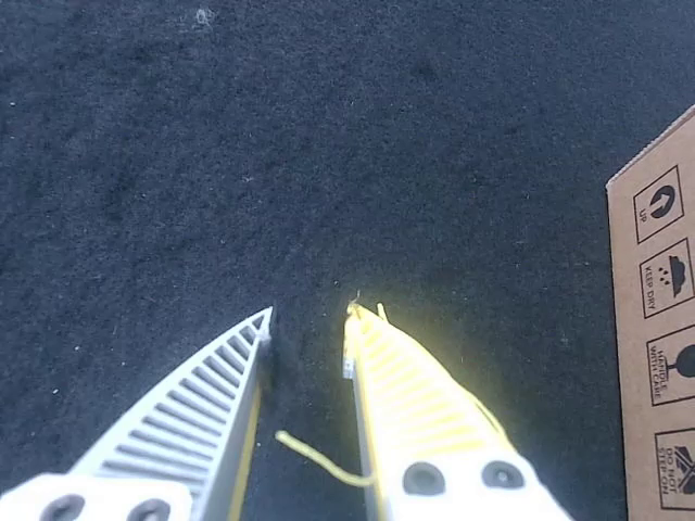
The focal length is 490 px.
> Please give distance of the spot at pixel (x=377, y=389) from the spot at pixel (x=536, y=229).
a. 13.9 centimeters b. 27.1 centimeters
a
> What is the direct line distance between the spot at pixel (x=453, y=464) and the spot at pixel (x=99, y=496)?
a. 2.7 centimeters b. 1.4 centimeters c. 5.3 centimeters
c
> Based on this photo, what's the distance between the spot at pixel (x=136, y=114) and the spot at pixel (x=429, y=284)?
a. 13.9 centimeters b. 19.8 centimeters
a
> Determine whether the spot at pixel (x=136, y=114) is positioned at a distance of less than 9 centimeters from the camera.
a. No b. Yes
a
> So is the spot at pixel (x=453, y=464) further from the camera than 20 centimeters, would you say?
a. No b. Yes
a
